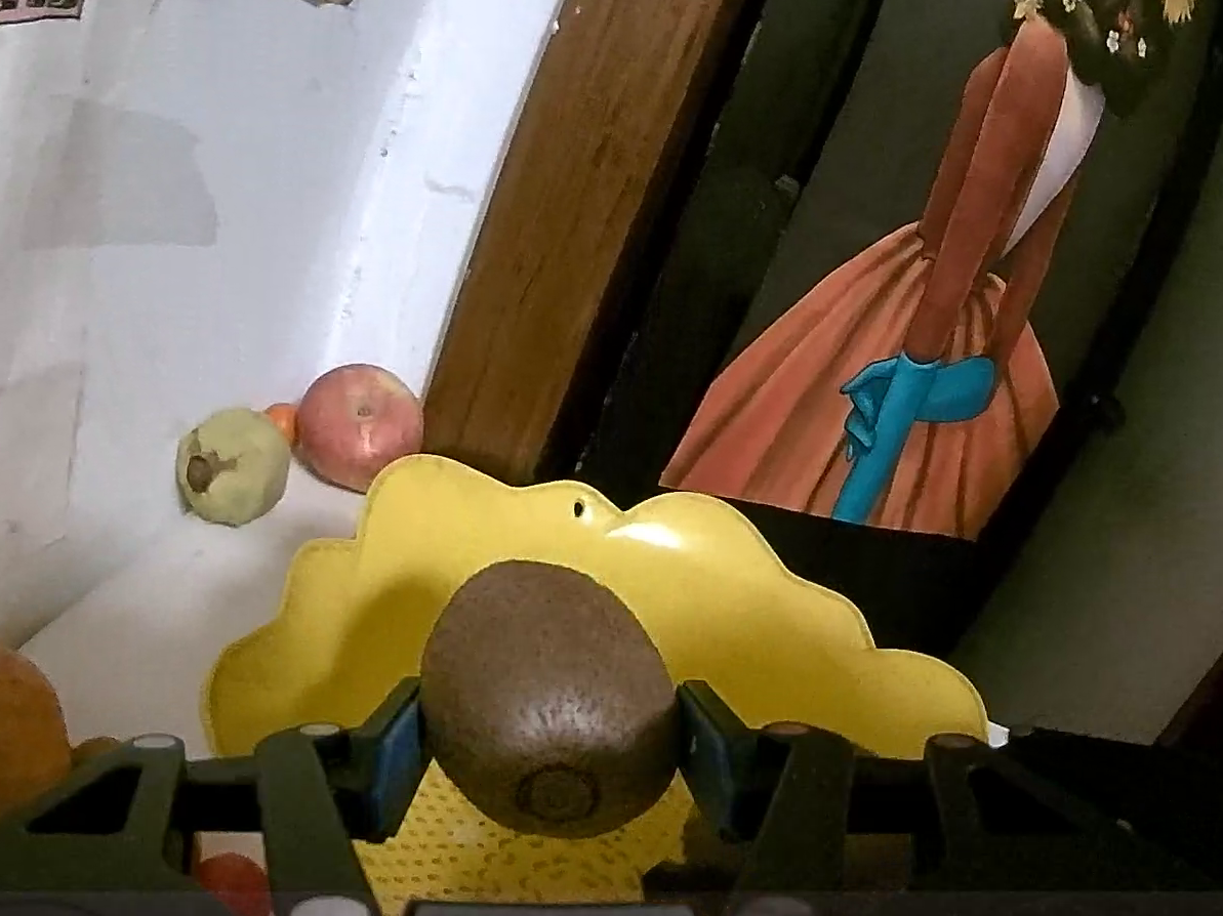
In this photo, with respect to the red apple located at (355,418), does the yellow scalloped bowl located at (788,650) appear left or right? Right
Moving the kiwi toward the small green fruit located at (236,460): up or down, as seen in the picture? Up
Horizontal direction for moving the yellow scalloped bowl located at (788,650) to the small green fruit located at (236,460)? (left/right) Left
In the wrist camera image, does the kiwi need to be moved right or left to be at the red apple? Left
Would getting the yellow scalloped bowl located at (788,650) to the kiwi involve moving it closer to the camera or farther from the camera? Closer
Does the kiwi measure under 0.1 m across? Yes
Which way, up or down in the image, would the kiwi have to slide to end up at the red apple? Up
